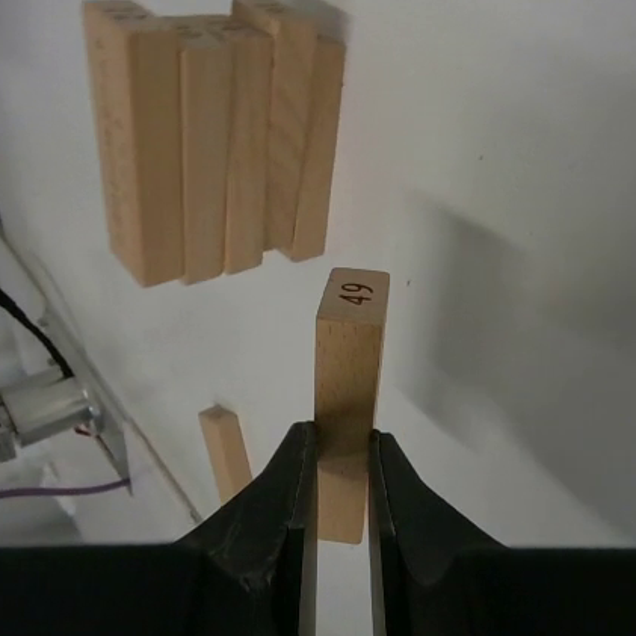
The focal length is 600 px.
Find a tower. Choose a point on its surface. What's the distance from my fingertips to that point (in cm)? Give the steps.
Where the fingertips would meet: pixel (341, 447), depth: about 14.9 cm
Tower: pixel (213, 135), depth: about 16.8 cm
Forward = object depth - fingertip depth = 16.8 - 14.9 = 1.9 cm
Right of the fingertips: about -3.7 cm
Down from the fingertips: about -8.6 cm
Total distance = sqrt(forward^2 + right^2 + down^2) = sqrt(1.9^2 + (-3.7)^2 + (-8.6)^2) = 9.6 cm
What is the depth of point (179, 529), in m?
0.519
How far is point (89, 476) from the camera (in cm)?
75.0
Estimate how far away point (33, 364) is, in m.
0.827
